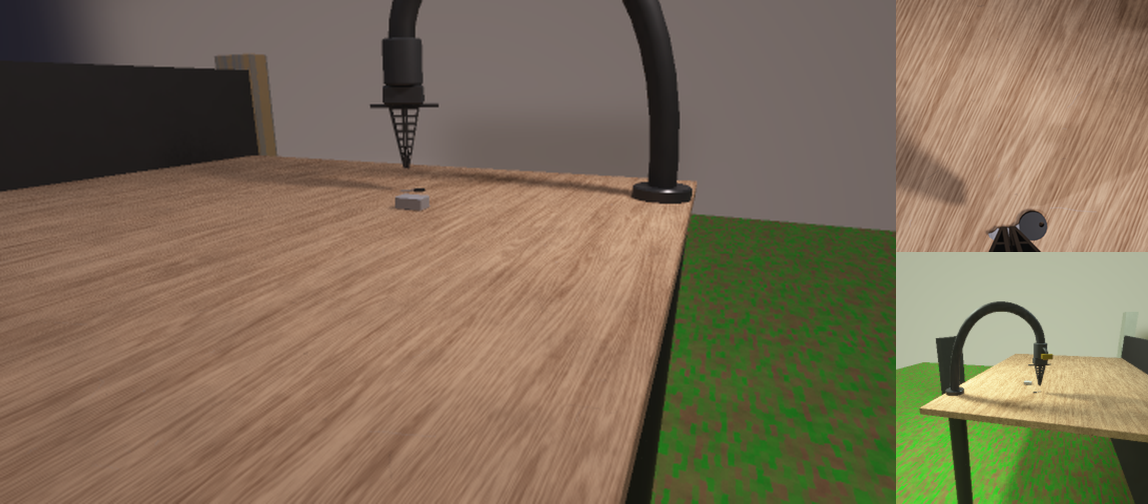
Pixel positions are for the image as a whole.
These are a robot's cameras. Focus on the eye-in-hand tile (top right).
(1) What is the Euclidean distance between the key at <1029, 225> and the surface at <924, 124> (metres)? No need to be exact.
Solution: 0.11 metres.
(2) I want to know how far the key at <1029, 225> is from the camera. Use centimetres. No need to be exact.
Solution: 18 centimetres.
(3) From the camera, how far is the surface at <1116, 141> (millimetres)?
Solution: 195 millimetres.
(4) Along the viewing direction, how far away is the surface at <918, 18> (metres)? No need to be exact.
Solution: 0.18 metres.
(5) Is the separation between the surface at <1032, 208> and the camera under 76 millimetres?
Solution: No.
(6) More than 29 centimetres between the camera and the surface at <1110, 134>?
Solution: No.
